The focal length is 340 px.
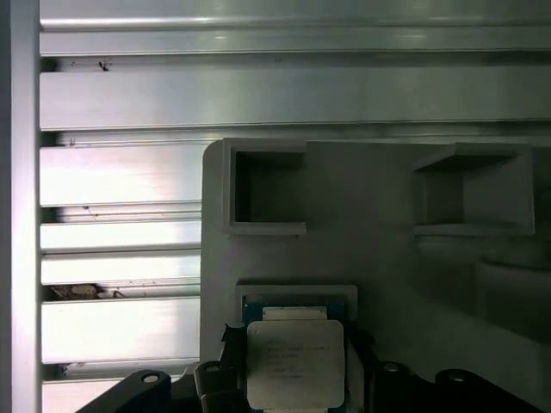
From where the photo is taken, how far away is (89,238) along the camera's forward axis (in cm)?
17.6

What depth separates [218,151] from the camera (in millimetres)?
173

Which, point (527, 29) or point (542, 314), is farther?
point (527, 29)

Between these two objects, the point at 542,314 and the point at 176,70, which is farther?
the point at 176,70

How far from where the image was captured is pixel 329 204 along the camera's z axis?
173 millimetres

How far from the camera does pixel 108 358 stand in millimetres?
173

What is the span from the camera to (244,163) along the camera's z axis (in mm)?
158

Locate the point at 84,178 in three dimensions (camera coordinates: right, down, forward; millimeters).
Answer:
(-98, -17, 176)

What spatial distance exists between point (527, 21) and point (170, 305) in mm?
250

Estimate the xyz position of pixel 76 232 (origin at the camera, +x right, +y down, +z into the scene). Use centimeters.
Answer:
(-10.3, 1.1, 17.6)

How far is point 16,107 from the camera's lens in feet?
0.580

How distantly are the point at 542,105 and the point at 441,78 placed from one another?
5.9cm

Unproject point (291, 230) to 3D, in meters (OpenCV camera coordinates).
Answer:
(0.007, 0.007, 0.134)

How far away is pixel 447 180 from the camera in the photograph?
0.175 meters

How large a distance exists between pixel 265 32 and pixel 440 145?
4.37 inches

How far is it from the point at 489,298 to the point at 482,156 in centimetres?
7.5

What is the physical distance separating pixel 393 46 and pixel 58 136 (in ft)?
0.612

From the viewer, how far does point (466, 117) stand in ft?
0.606

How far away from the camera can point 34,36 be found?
0.178 metres

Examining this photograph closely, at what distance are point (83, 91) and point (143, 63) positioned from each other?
0.114 feet

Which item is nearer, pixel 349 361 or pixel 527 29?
pixel 349 361
